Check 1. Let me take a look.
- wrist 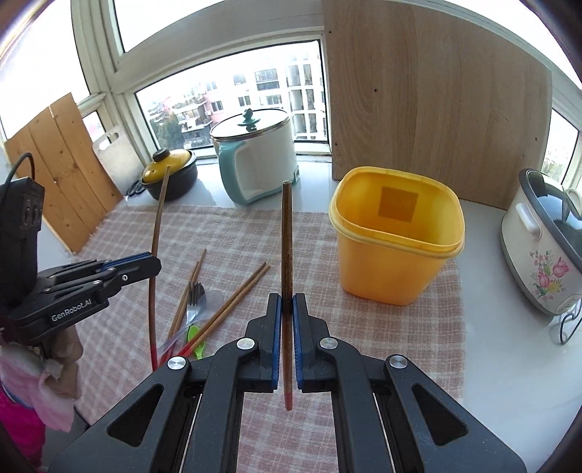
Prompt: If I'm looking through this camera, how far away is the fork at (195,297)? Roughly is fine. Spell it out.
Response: Thirty-two centimetres

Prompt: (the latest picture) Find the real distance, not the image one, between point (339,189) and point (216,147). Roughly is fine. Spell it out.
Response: Twenty-nine centimetres

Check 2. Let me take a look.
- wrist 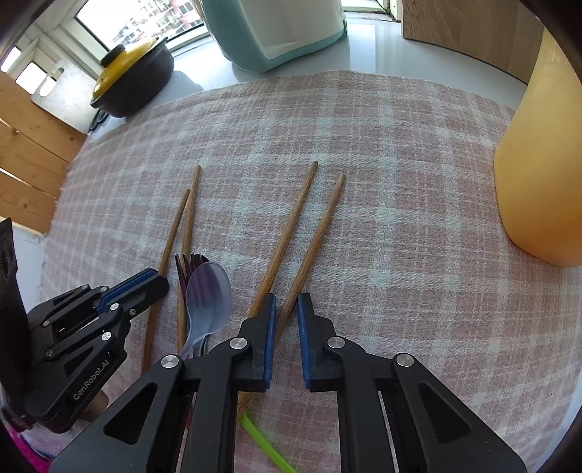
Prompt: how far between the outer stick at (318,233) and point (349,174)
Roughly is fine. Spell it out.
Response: Five centimetres

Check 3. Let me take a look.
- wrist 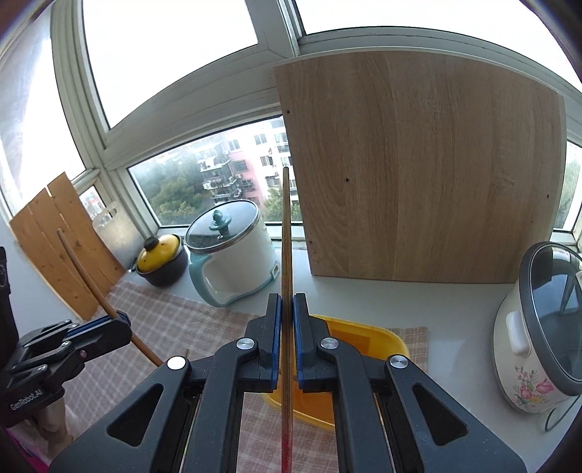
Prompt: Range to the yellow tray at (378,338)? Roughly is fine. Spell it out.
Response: Twenty-two centimetres

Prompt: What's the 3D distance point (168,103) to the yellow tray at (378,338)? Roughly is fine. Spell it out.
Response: Fifty-nine centimetres

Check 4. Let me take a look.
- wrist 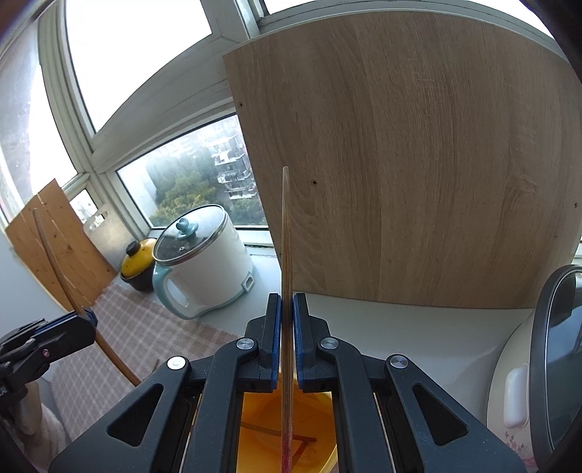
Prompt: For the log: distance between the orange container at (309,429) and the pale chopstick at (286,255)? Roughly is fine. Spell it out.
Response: Twenty-six centimetres

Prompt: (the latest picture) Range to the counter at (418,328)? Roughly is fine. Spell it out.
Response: Twenty-nine centimetres

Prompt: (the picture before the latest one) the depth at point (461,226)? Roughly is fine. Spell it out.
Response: Thirty centimetres

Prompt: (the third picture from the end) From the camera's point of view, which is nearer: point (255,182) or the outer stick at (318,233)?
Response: The outer stick at (318,233)

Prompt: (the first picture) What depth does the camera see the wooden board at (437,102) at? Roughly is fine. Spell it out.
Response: Twenty-nine centimetres

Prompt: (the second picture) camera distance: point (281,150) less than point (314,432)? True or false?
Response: False

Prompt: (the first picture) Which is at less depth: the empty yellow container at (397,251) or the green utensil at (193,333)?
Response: The empty yellow container

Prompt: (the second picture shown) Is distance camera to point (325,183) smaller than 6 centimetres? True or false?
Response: False

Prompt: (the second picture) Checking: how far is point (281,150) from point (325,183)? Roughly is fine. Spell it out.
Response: Five centimetres

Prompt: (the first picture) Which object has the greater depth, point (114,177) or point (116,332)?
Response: Point (114,177)

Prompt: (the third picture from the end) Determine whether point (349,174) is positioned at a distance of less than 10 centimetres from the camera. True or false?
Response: False

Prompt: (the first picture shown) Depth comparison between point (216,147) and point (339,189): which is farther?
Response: Point (216,147)

